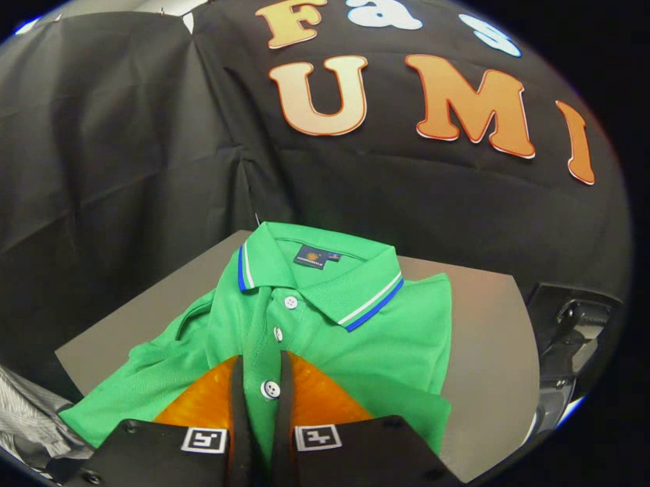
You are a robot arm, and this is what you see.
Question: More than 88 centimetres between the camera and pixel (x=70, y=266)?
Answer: No

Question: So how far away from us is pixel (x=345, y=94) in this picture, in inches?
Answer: 24.9 inches

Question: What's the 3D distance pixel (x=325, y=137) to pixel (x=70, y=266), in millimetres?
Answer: 860 millimetres

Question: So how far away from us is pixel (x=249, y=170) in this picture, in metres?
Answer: 0.876 metres

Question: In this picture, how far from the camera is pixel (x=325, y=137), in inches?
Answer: 29.6 inches

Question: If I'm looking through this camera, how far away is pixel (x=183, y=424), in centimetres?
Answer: 5.4 centimetres

